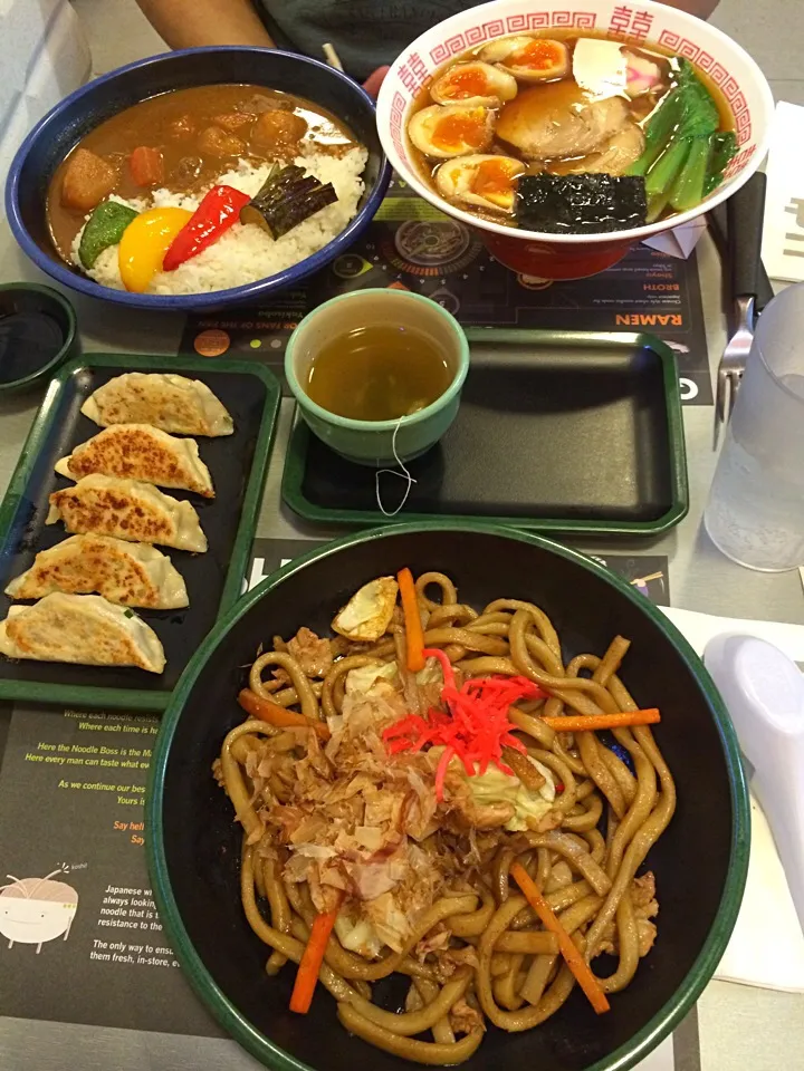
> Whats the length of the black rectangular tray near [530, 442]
8.0 inches
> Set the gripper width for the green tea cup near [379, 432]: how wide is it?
3.3 inches
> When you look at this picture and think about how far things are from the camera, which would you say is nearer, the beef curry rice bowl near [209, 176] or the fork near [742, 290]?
the fork
